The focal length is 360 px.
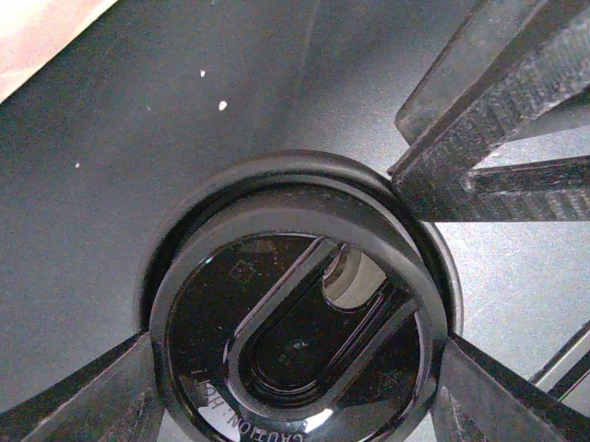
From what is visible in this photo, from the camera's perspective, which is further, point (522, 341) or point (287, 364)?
point (522, 341)

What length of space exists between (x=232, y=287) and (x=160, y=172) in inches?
4.42

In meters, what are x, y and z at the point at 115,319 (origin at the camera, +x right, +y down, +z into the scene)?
(-0.094, 0.050, 0.187)

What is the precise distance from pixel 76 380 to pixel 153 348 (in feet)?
0.067

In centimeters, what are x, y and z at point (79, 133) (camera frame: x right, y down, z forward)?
(-10.1, -4.3, 16.8)

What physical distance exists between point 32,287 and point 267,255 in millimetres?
170

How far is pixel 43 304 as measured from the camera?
18.6cm

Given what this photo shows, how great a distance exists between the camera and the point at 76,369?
193 mm

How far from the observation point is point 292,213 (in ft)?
0.234

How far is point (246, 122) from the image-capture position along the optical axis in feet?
0.548

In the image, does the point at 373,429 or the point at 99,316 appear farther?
the point at 99,316

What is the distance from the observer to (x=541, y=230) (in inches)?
7.00

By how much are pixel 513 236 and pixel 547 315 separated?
1.92 inches

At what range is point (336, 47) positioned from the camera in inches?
6.31

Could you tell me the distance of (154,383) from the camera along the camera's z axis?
6.8 centimetres

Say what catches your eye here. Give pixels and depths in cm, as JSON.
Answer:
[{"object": "black plastic lid", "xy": [295, 341], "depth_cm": 8.4}]

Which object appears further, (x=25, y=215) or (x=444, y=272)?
(x=25, y=215)

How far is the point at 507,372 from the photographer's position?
0.216 feet
